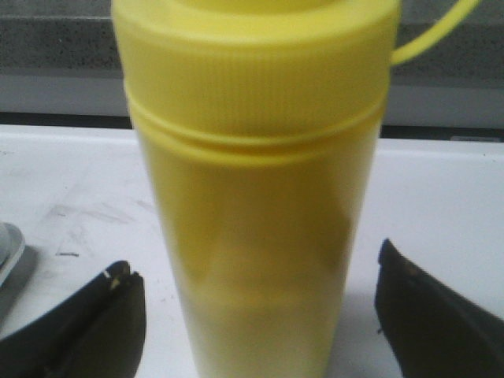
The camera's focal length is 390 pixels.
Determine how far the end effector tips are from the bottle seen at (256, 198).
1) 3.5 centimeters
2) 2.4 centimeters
1
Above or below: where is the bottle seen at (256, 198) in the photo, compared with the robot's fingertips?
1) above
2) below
1
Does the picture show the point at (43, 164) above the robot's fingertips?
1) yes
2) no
1
